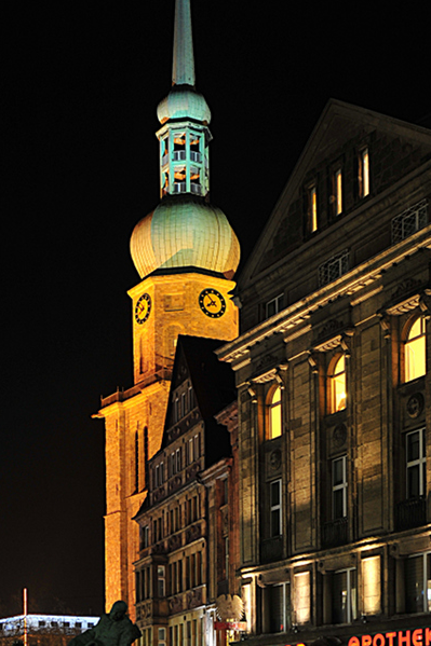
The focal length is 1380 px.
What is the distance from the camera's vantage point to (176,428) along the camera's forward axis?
7206 centimetres

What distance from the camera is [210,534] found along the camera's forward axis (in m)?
64.1

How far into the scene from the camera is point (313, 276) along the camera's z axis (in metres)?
51.5

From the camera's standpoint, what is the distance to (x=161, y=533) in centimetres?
7450

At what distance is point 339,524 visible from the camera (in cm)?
4781

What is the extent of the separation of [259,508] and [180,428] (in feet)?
59.9

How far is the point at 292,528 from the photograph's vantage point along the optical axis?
166ft

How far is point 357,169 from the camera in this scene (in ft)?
163

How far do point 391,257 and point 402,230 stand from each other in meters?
1.07

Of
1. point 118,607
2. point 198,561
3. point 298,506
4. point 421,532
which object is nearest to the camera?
point 118,607

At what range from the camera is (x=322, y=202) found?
5177cm

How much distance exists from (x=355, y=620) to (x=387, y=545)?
3150mm

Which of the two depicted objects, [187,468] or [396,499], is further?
[187,468]

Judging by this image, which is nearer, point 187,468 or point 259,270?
point 259,270

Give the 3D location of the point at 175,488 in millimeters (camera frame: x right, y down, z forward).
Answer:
(-2080, 8605, 71770)

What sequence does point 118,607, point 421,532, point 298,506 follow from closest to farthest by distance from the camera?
point 118,607 → point 421,532 → point 298,506

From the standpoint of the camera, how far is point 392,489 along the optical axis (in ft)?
146

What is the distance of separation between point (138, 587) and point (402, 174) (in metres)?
37.2

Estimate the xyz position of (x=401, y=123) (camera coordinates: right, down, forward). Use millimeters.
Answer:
(6285, -6759, 46616)

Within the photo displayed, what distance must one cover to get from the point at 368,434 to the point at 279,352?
7.72 m

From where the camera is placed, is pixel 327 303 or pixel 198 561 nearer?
pixel 327 303

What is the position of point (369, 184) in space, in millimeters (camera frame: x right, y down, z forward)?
(5439, -4868, 48517)

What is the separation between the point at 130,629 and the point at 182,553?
47.5 m
